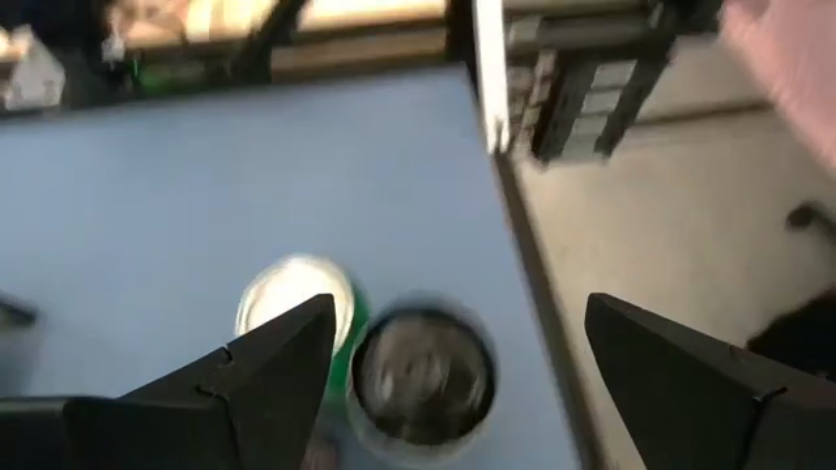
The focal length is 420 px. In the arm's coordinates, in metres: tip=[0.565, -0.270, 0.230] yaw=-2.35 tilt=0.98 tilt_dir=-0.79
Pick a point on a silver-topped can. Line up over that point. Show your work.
Silver-topped can: pixel (421, 375)
Where the gripper would land: (448, 378)
Error right in the picture ≈ -0.010 m
Error up in the picture ≈ 0.001 m
Picture right, in the arm's axes = (cos(yaw), sin(yaw)) = (cos(-2.35), sin(-2.35)) = (-0.703, -0.711)
Picture up, in the arm's axes = (-sin(yaw), cos(yaw)) = (0.711, -0.703)
Move = error right × picture right + error up × picture up = -0.010 × (-0.703, -0.711) + 0.001 × (0.711, -0.703) = (0.008, 0.006) m
Goal = tip + move = (0.565, -0.270) + (0.008, 0.006) = (0.573, -0.264) m
Distance to move = √(0.008² + 0.006²) = 0.010 m
Already lined up (within 0.02 m)? 0.010 < 0.02, so yes
